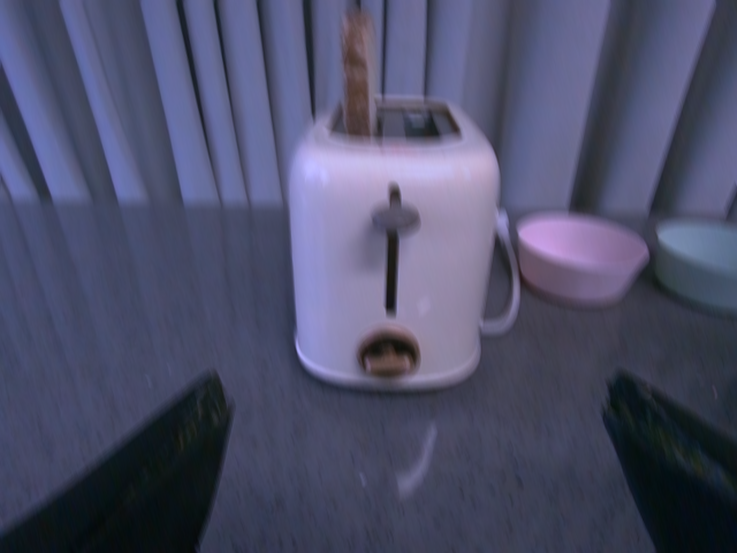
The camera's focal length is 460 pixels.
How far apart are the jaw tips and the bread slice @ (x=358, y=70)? 9.9 in
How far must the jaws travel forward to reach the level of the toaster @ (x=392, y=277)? 5.9 in
